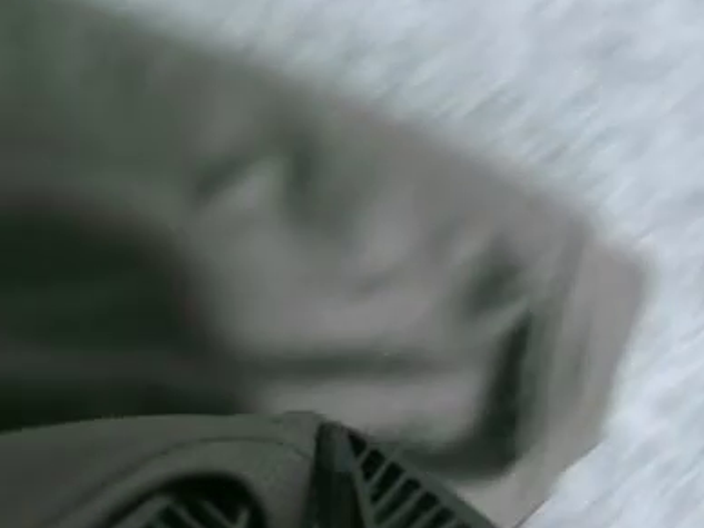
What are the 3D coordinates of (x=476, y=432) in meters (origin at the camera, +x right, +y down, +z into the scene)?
(0.029, 0.039, 0.188)

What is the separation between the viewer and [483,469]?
0.186 meters

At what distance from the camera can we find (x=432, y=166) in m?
0.217

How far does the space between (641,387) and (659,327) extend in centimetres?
1.7

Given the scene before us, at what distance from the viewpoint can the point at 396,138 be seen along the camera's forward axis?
0.714 ft

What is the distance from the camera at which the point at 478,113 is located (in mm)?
222

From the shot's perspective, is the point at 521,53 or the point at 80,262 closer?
the point at 80,262

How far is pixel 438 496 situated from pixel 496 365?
91 millimetres

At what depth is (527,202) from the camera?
21.8cm

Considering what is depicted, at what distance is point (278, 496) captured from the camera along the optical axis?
11.3cm

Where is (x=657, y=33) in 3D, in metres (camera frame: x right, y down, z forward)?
(0.087, -0.065, 0.233)

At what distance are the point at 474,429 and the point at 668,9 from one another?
5.30 inches

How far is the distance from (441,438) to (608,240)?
74mm

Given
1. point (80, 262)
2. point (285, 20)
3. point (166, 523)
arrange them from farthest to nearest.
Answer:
point (285, 20)
point (80, 262)
point (166, 523)

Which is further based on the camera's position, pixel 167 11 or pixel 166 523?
pixel 167 11

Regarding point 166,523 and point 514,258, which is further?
point 514,258

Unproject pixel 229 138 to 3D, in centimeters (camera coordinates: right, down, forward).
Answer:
(-2.9, -3.0, 19.9)

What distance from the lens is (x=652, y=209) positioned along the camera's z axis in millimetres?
222

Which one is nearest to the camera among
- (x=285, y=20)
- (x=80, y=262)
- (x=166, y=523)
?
(x=166, y=523)

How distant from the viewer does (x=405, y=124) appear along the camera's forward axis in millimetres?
220

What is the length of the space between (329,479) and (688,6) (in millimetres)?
187

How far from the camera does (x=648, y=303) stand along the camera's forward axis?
0.711 ft
